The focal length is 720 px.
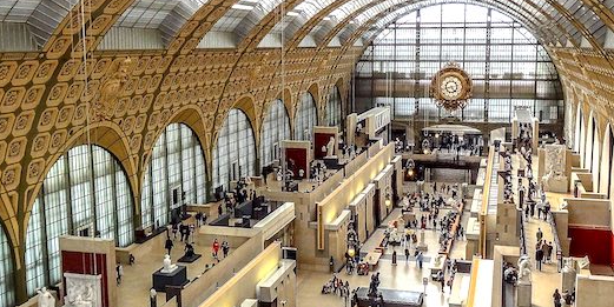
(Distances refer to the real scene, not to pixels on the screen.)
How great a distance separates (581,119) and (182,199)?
29.8 meters

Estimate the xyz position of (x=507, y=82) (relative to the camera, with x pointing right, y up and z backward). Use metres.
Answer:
(19.33, 6.82, -69.34)

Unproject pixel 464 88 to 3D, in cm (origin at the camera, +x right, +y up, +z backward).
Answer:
(1250, 513, -5695)

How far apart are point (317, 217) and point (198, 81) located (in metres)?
9.66

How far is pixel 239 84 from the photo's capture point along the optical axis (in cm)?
4490

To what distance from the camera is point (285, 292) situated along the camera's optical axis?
30.6 metres

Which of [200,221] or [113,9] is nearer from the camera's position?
[113,9]

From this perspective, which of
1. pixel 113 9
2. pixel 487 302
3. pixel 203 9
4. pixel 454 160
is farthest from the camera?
pixel 454 160

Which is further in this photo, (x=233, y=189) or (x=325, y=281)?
(x=233, y=189)

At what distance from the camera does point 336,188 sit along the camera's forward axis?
138ft

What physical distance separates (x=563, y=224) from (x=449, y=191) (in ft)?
88.0

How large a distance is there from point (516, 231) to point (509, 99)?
3955 centimetres

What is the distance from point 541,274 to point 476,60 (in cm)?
4677

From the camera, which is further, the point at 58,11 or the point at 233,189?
the point at 233,189

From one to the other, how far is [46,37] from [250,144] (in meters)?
26.9

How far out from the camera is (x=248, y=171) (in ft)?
164

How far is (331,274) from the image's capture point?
39164 mm

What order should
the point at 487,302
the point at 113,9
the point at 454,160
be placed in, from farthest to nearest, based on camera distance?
the point at 454,160, the point at 113,9, the point at 487,302

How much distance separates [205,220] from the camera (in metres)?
38.7

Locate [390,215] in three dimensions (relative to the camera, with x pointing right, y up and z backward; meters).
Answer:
(6.30, -4.69, -54.54)

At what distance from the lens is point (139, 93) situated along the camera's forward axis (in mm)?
33353

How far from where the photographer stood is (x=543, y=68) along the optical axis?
223 feet

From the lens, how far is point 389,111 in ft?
234
